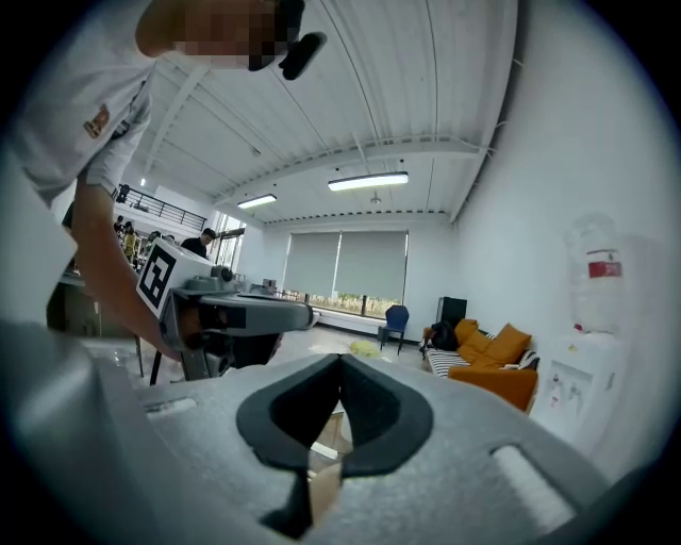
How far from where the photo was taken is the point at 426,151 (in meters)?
1.693

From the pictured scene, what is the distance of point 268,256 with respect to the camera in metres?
4.969

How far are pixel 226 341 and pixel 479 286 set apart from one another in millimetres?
2821

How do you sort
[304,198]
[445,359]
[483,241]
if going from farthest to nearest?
1. [304,198]
2. [483,241]
3. [445,359]

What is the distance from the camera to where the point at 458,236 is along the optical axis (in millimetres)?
3180

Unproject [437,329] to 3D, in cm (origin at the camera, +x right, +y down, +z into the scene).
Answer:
(129.9, 78.2, 190.6)

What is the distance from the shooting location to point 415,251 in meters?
3.629

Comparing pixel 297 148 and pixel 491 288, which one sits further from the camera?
pixel 297 148

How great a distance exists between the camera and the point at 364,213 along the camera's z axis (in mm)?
4104

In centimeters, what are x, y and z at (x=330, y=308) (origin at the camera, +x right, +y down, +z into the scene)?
(-30.9, 102.8, 441.9)

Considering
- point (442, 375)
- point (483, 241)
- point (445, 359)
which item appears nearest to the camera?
point (442, 375)

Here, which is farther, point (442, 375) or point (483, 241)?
point (483, 241)

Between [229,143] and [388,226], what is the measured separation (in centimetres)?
381.5

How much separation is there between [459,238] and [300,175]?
3537 millimetres

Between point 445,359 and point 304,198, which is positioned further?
point 304,198

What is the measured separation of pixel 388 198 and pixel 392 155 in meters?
1.407

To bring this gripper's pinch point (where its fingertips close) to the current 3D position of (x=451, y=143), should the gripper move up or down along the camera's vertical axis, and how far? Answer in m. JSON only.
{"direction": "up", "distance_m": 1.774}

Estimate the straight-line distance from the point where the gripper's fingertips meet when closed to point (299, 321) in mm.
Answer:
56

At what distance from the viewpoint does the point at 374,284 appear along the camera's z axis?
397.4cm

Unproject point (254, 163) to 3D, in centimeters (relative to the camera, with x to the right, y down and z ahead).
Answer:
(-156.6, -195.8, 237.4)

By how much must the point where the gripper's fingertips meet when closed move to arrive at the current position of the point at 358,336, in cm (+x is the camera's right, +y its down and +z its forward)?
(40.4, 151.2, 355.8)

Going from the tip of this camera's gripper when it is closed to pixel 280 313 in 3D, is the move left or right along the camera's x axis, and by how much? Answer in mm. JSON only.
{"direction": "left", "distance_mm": 51}

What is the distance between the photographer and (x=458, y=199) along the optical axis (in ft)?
8.534

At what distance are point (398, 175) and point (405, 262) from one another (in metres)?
2.242

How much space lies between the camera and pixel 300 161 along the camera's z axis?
2.391 meters

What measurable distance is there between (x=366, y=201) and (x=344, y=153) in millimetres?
1497

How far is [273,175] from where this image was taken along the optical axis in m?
2.618
